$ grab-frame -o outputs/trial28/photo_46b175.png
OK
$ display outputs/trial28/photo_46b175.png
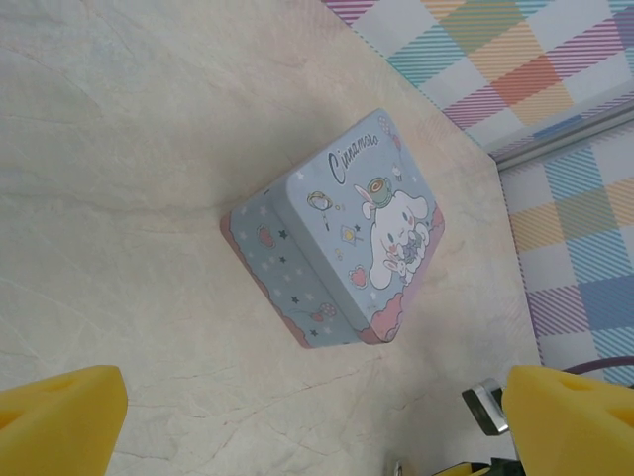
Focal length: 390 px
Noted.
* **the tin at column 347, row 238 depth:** 25.4 centimetres.
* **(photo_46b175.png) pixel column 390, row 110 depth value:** 53.3 centimetres.
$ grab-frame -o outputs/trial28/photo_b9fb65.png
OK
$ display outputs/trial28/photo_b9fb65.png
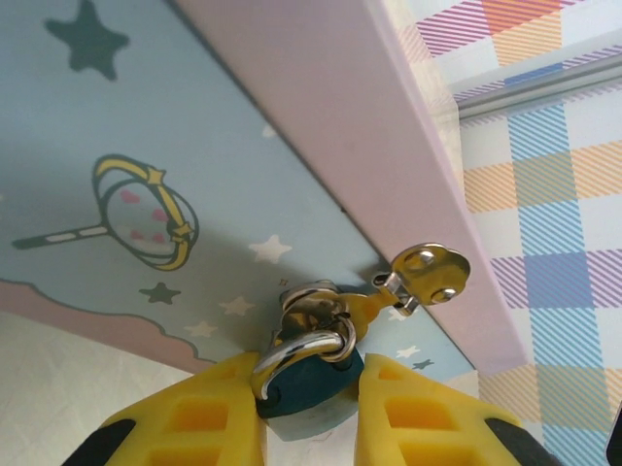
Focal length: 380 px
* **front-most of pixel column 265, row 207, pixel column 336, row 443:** Pixel column 265, row 207.
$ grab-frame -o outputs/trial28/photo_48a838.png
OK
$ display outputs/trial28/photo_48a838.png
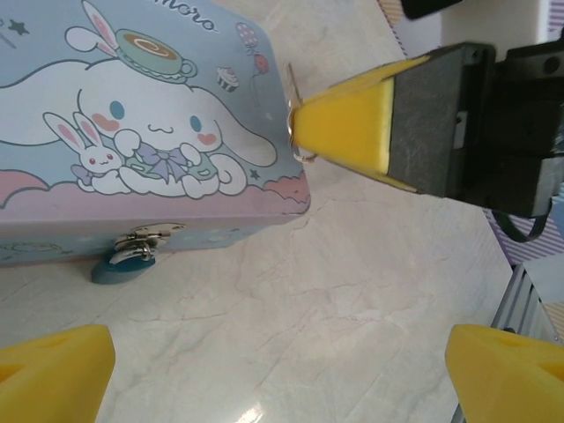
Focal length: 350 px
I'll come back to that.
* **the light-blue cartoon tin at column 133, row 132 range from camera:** 13.8 centimetres.
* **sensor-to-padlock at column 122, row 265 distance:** 16.4 centimetres.
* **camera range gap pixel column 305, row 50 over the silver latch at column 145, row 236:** 25.4 centimetres.
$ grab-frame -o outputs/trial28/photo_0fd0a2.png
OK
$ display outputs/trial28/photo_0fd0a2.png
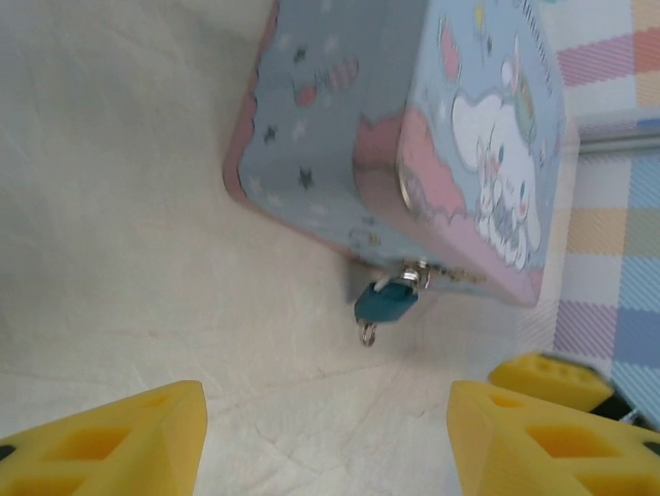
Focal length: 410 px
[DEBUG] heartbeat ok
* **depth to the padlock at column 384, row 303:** 19.6 centimetres.
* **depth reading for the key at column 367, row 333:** 23.0 centimetres.
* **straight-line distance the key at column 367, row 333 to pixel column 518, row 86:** 14.3 centimetres.
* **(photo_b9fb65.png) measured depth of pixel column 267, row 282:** 7.5 centimetres.
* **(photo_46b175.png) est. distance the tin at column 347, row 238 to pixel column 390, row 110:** 34.1 centimetres.
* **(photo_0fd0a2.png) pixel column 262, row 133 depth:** 14.0 centimetres.
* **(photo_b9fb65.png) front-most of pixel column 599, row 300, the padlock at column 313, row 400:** The padlock at column 313, row 400.
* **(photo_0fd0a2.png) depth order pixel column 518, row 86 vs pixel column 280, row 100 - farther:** Pixel column 518, row 86.
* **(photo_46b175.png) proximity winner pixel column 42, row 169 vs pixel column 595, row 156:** Pixel column 42, row 169.
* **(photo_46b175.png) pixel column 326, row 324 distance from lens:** 27.1 centimetres.
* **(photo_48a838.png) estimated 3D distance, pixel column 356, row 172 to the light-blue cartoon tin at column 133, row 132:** 9.2 centimetres.
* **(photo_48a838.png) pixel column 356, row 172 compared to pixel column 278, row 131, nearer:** Pixel column 356, row 172.
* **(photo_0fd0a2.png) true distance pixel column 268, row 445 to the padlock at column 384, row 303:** 8.3 centimetres.
